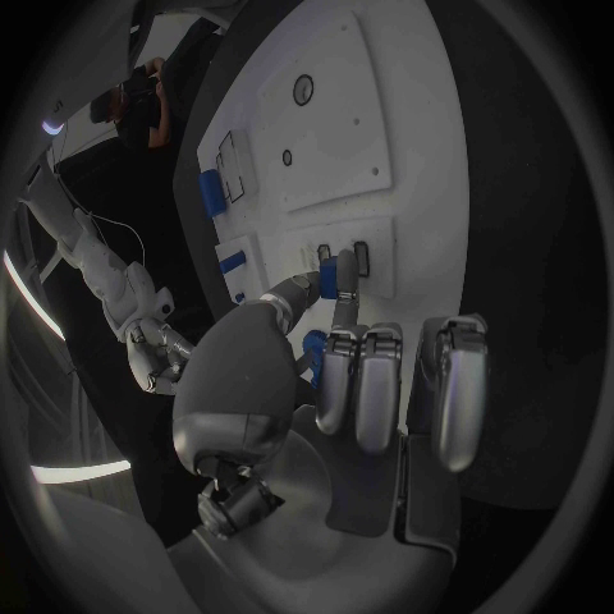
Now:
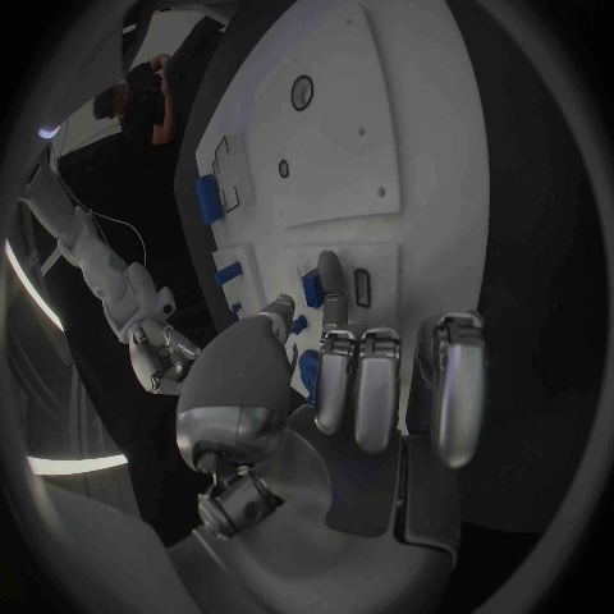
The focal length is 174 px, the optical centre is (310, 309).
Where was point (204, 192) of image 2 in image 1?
[207, 186]
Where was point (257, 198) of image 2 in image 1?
[261, 188]
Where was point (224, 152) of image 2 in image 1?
[229, 146]
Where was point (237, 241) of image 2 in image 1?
[240, 231]
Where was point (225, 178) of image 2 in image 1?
[229, 171]
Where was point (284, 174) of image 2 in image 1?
[288, 162]
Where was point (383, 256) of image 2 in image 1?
[378, 227]
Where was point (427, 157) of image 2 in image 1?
[413, 140]
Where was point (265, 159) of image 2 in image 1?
[268, 150]
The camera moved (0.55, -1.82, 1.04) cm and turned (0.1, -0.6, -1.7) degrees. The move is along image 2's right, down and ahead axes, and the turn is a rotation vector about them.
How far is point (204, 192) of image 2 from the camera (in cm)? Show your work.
In image 1: (207, 186)
Lens distortion: too large to triangulate
Depth ~ 20.3 cm
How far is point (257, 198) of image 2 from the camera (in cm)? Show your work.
In image 1: (261, 188)
Lens distortion: too large to triangulate
Depth ~ 17.5 cm
